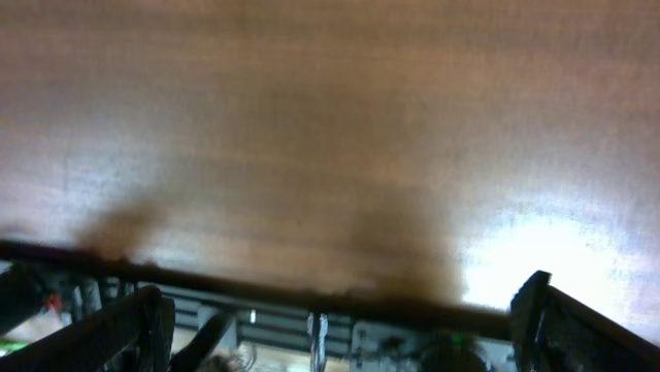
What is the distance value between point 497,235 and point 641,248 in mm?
121

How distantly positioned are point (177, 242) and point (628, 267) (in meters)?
0.45

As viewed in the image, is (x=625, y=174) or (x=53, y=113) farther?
(x=53, y=113)

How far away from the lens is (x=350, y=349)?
354 millimetres

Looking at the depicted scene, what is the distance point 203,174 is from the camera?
35.1 cm

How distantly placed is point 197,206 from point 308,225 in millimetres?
125

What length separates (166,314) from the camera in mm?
91

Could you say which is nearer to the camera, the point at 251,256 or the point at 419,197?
the point at 419,197

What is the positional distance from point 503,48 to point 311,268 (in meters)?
0.27

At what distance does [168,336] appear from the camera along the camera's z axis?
0.09m

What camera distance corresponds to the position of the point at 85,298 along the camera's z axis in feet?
1.31

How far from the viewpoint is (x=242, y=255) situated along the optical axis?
37.0cm

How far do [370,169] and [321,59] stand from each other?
11.0cm

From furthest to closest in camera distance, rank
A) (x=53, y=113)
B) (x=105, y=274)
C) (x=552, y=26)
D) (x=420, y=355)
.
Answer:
(x=105, y=274)
(x=53, y=113)
(x=420, y=355)
(x=552, y=26)

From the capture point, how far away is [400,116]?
11.81 inches

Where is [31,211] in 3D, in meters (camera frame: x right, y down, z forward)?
(-0.365, 0.032, 0.409)

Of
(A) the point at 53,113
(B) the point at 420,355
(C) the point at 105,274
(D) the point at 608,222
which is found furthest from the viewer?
(C) the point at 105,274

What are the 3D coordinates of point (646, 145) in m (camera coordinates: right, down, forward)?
(0.261, -0.033, 0.272)

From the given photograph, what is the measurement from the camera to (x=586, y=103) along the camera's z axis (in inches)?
10.67

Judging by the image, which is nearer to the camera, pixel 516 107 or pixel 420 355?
pixel 516 107

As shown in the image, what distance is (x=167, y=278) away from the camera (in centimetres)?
39.9

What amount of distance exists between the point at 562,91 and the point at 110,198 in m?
0.47

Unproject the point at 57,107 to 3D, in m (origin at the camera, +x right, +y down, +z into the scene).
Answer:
(-0.295, -0.084, 0.362)
